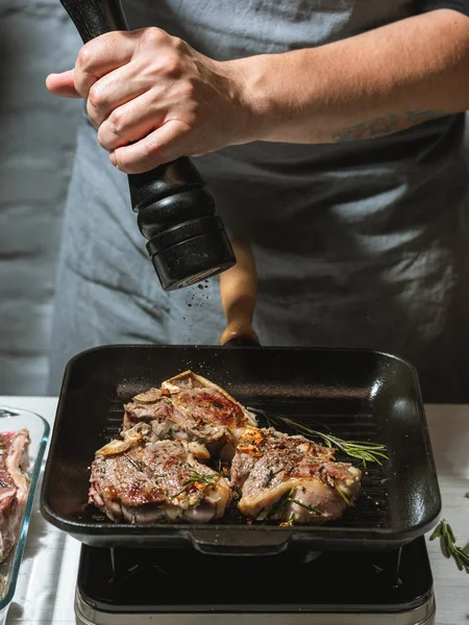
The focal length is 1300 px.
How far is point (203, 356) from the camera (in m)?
1.00
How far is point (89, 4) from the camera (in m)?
0.89
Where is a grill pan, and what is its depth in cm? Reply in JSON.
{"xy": [269, 389], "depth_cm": 100.3}
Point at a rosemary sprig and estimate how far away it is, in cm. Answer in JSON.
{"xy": [331, 440], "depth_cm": 93.8}
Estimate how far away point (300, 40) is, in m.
1.08
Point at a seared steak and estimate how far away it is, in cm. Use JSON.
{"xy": [156, 480], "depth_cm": 86.1}
